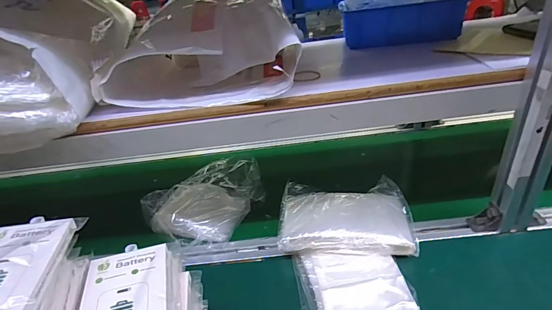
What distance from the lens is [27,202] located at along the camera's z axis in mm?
736

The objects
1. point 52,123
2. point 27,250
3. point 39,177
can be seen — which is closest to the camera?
point 27,250

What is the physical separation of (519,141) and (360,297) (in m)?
0.28

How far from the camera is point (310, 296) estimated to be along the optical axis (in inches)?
17.86

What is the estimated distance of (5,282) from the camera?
27.0 centimetres

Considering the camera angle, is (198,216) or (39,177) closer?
(198,216)

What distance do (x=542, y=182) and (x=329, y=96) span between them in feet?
1.01

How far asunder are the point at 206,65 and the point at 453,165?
578 millimetres

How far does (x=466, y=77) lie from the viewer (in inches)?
17.21

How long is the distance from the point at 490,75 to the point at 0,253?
55.2 cm

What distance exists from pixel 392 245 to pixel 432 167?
396mm

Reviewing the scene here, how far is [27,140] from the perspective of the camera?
0.40 meters

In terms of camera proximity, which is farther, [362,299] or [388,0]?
[388,0]

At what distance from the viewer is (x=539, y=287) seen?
0.44 meters

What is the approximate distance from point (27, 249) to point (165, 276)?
121mm

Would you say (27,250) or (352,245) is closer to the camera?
(27,250)

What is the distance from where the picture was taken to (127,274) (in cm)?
33.7

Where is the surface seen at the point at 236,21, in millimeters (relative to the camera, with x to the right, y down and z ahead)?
(-53, -179, 479)

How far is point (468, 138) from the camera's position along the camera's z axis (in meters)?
0.74

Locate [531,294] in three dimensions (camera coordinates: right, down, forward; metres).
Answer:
(0.314, 0.173, 0.432)

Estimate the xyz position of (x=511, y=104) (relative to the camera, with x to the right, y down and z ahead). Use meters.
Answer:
(0.299, -0.064, 0.455)

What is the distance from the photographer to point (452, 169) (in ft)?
2.57

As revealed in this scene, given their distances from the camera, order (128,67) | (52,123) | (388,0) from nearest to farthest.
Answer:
(52,123)
(128,67)
(388,0)
